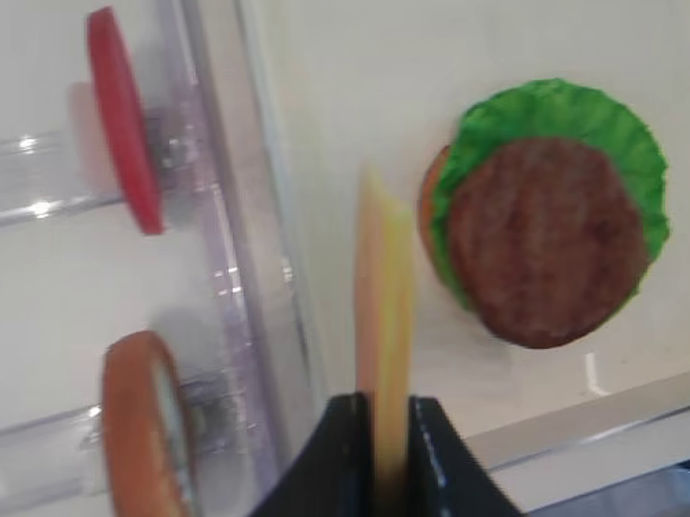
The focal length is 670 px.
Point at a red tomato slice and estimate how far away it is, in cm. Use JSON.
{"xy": [124, 120], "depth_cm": 22.4}
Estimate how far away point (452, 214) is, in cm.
28.4
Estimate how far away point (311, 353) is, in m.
0.31
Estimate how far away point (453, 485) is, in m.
0.09
